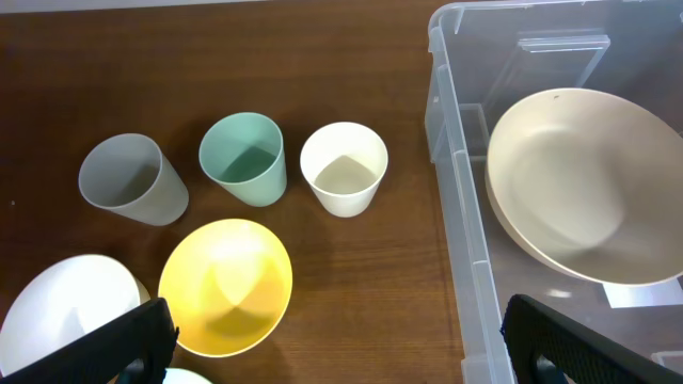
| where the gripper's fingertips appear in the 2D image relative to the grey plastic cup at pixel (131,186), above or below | Below |
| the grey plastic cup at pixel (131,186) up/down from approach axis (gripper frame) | Down: 8.0 centimeters |
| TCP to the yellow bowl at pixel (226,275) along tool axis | 20.7 centimeters |
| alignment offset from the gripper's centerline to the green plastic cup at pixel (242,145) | Left: 10.6 centimeters and down: 4.4 centimeters |
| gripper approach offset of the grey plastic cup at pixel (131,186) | 25.4 centimeters |
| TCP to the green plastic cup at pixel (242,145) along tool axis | 27.9 centimeters |
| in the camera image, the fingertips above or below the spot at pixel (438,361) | Above |
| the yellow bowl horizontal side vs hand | Left |
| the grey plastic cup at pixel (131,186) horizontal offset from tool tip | Left: 22.0 centimeters |
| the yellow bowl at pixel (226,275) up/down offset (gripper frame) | Down: 15.7 centimeters |
